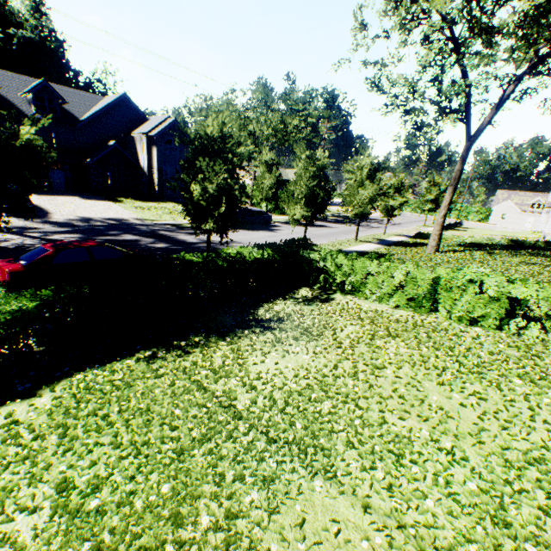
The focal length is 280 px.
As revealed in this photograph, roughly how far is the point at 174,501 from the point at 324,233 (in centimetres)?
2530

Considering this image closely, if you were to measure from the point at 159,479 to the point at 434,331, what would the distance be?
719 centimetres

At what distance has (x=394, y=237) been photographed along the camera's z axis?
28.6 metres

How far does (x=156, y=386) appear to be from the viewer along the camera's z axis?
17.2ft

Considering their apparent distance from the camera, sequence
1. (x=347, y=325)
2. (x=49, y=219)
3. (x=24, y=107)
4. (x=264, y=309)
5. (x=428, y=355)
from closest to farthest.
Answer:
(x=428, y=355) → (x=347, y=325) → (x=264, y=309) → (x=49, y=219) → (x=24, y=107)

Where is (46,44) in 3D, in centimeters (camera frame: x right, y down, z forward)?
(-4271, -4303, 5128)

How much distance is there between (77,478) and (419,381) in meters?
5.68

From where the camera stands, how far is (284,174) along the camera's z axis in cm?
5972

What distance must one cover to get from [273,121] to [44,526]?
34587 mm

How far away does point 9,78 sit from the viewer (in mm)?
27719

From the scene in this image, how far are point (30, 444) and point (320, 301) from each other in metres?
7.95

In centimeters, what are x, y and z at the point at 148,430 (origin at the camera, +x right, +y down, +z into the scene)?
(-193, 236, 419)

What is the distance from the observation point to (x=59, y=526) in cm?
297

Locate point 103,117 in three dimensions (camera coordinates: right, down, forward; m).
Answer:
(-19.45, -17.89, 31.20)

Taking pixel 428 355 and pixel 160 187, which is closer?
pixel 428 355

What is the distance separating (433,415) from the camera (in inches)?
177

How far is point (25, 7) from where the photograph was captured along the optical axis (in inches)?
1892

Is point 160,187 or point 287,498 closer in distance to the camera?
point 287,498

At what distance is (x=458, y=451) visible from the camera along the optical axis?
12.6ft

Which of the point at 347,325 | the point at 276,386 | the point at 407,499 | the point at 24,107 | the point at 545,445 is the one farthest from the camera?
the point at 24,107

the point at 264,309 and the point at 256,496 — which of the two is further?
the point at 264,309

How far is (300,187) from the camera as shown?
16.5 m

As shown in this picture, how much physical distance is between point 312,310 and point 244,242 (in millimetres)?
11781
